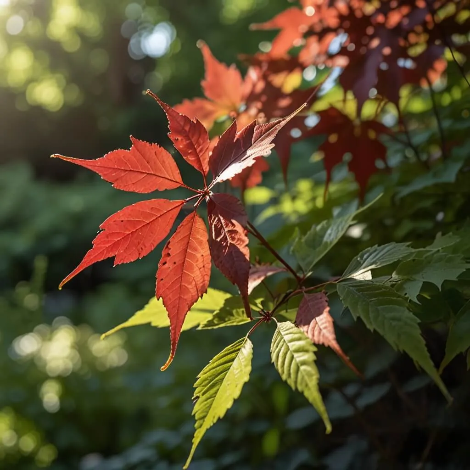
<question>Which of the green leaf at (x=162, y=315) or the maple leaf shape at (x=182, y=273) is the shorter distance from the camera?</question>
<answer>It's the maple leaf shape.</answer>
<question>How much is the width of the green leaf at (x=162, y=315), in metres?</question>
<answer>About 0.021 metres.</answer>
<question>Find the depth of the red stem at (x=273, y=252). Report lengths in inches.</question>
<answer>14.6 inches.</answer>
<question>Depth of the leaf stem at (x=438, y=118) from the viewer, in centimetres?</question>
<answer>Approximately 49.0 centimetres.</answer>
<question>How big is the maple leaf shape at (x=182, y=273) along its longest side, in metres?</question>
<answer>It comes to about 0.075 metres.</answer>
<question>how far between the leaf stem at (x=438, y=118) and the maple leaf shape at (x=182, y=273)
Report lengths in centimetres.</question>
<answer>roughly 23.9 centimetres</answer>
